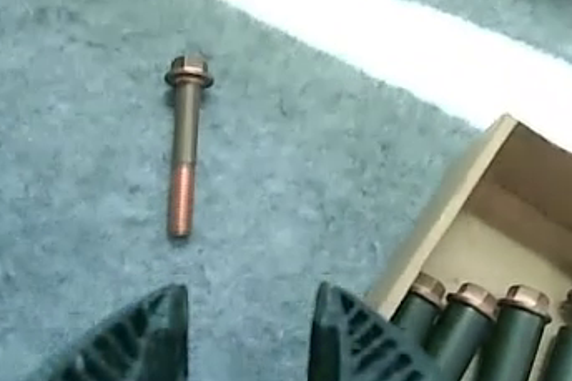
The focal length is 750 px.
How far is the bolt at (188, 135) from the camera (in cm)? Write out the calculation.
Actual size ~ 7.4 cm
Edges: (188, 55), (188, 237)
Size in the image = 237 - 55 = 182 px
Distance = focal length * actual size / size in the image = 750 * 7.4 / 182 = 30.5 cm
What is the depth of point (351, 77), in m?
0.328
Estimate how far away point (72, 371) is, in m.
0.101
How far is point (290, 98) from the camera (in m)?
0.322
